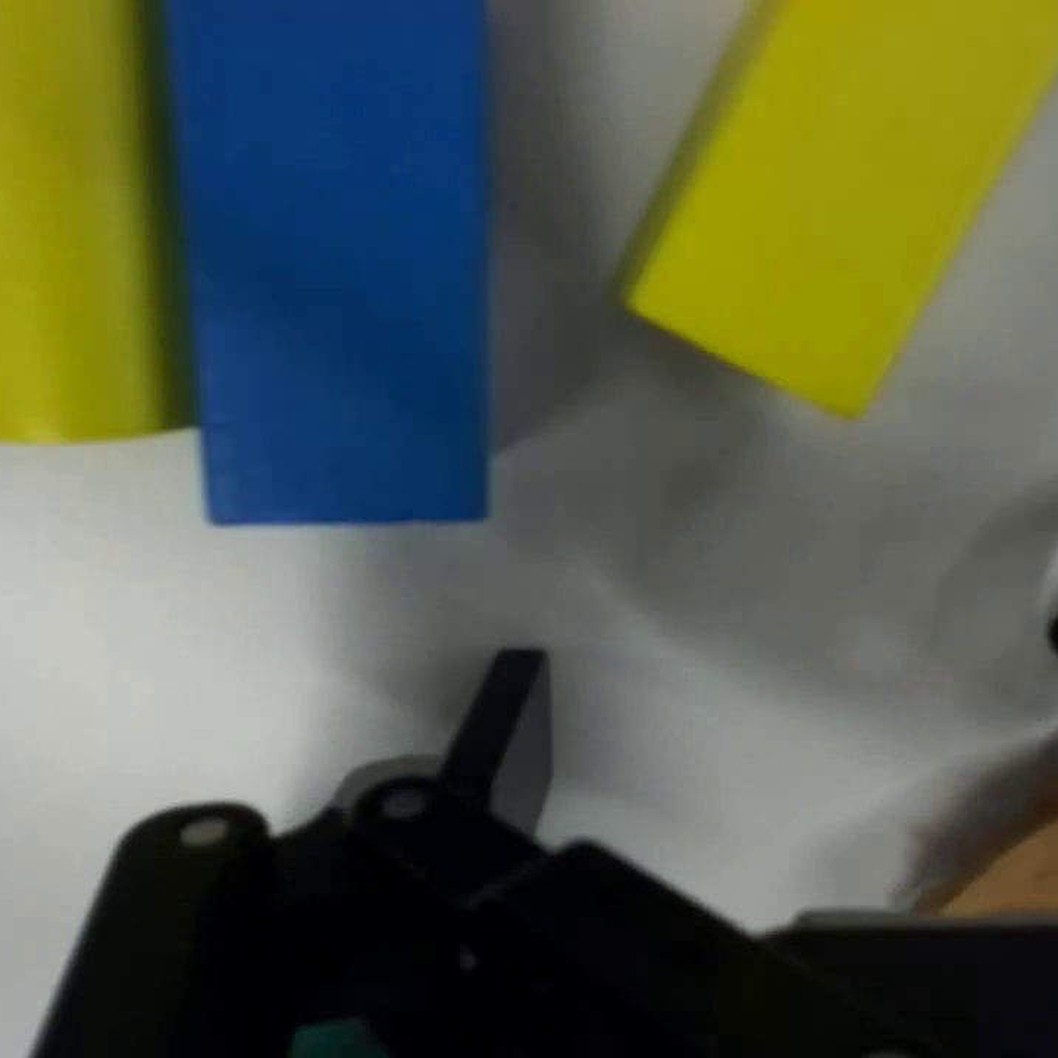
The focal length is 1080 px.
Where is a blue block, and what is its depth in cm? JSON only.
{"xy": [326, 93], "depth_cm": 10.2}
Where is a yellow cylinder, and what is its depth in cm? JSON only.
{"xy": [33, 119], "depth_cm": 10.2}
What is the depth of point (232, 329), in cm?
10.7
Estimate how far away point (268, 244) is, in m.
0.105
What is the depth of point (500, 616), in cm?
15.3
